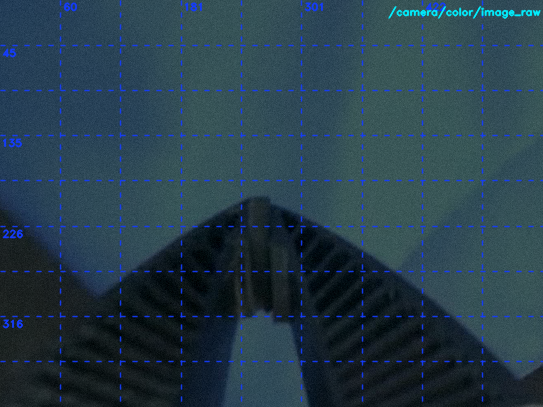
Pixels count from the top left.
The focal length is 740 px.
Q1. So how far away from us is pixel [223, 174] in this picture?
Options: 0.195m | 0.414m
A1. 0.195m

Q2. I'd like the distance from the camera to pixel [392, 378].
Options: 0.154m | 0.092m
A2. 0.092m

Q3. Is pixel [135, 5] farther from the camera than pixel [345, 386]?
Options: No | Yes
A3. Yes

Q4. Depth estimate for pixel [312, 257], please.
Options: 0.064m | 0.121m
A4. 0.121m

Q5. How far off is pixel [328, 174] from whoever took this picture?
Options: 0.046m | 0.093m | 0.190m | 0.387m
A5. 0.190m

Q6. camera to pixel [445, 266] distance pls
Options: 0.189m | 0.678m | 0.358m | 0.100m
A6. 0.189m

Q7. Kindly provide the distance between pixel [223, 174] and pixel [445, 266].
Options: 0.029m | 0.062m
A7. 0.062m

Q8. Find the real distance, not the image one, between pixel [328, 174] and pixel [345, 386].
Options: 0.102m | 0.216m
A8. 0.102m

